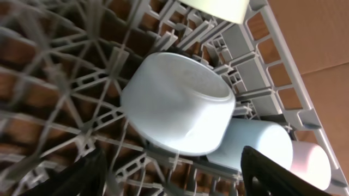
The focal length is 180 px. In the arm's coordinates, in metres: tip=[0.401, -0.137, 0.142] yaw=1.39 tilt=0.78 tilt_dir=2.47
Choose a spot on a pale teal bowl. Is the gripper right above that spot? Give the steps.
Pale teal bowl: pixel (177, 111)
Going straight down, the gripper lands at: (125, 149)
Offset right in the picture ≈ 0.021 m
Offset up in the picture ≈ 0.034 m
Picture right, in the arm's axes = (cos(yaw), sin(yaw)) = (cos(1.39), sin(1.39)) = (0.180, 0.984)
Picture up, in the arm's axes = (-sin(yaw), cos(yaw)) = (-0.984, 0.180)
Move = offset right · picture right + offset up · picture up = 0.021 · (0.180, 0.984) + 0.034 · (-0.984, 0.180) = (-0.030, 0.027) m
Goal = tip + move = (0.401, -0.137) + (-0.030, 0.027) = (0.371, -0.110) m
Length of the move = √((-0.030)² + 0.027²) = 0.040 m
Lined up (within 0.02 m)? 0.040 ≥ 0.02, so no
